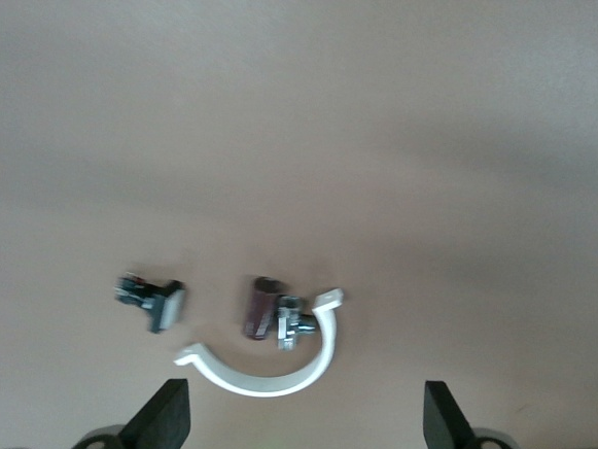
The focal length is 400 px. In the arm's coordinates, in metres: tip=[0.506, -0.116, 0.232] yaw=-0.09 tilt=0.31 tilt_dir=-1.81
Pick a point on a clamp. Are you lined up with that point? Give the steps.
Clamp: pixel (272, 379)
Where the gripper would land: (331, 222)
Error right in the picture ≈ -0.072 m
Error up in the picture ≈ -0.192 m
Picture right, in the arm's axes = (cos(yaw), sin(yaw)) = (cos(-0.09), sin(-0.09)) = (0.996, -0.090)
Picture up, in the arm's axes = (-sin(yaw), cos(yaw)) = (0.090, 0.996)
Move = error right * picture right + error up * picture up = -0.072 * (0.996, -0.090) + (-0.192) * (0.090, 0.996) = (-0.089, -0.185) m
New position = tip + move = (0.506, -0.116) + (-0.089, -0.185) = (0.417, -0.301) m
Length of the move = sqrt((-0.089)^2 + (-0.185)^2) = 0.205 m
Lined up (within 0.02 m)? 0.205 >= 0.02, so no
